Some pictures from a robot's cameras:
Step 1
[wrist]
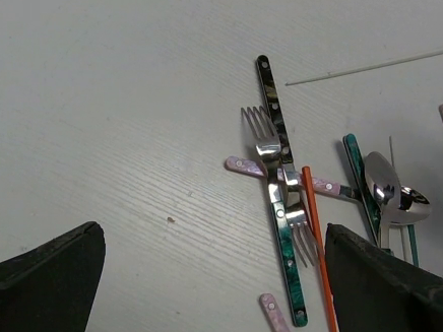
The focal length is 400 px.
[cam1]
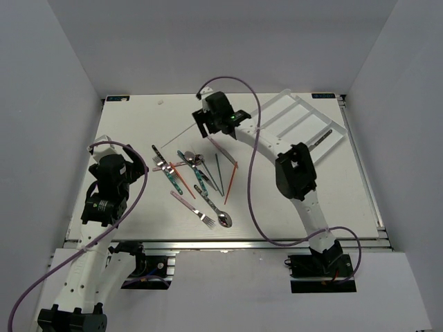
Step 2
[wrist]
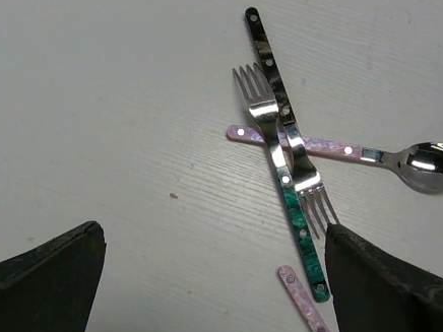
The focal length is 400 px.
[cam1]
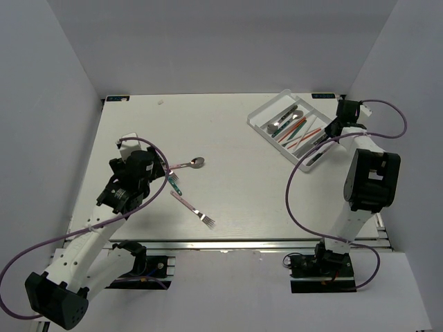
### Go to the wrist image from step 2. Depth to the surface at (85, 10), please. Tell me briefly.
36.5 cm from the camera.

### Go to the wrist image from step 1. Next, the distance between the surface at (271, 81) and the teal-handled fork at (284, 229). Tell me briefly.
It comes to 14.7 cm.

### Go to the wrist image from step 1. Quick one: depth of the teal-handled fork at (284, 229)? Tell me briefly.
35.9 cm from the camera.

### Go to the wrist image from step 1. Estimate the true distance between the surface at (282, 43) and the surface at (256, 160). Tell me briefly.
Approximately 13.2 cm.

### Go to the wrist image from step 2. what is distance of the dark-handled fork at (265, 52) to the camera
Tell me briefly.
About 35.0 cm.

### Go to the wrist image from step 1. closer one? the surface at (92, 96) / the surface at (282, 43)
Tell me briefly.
The surface at (92, 96), it seems.

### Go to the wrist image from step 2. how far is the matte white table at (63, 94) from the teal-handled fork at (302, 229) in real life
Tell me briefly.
Just about 23.3 cm.

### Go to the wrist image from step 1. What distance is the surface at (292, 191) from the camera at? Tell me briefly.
Estimated at 36.9 cm.

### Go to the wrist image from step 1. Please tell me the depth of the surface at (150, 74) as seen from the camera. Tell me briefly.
About 37.8 cm.

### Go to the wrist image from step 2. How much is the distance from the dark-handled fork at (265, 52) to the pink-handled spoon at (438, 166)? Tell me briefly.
They're about 17.2 cm apart.

